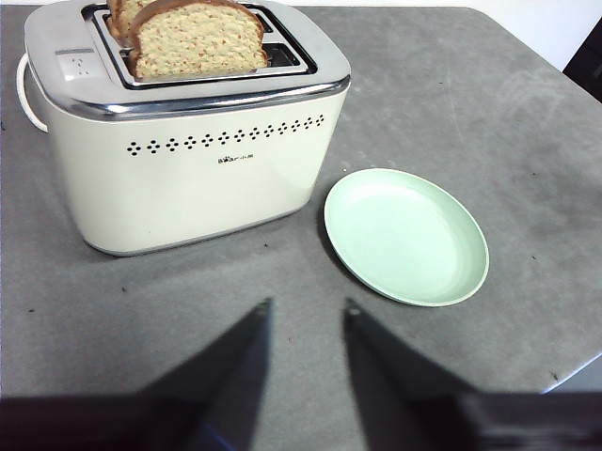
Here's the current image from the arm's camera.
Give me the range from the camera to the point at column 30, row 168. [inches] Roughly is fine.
Roughly 18 in.
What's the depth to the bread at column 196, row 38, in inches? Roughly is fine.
Roughly 13 in.
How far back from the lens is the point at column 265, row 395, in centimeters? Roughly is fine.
Roughly 36 cm.
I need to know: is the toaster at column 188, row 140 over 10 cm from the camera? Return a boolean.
True
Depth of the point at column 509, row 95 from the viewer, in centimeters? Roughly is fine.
Roughly 81 cm.
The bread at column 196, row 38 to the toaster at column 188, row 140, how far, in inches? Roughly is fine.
Roughly 3 in.
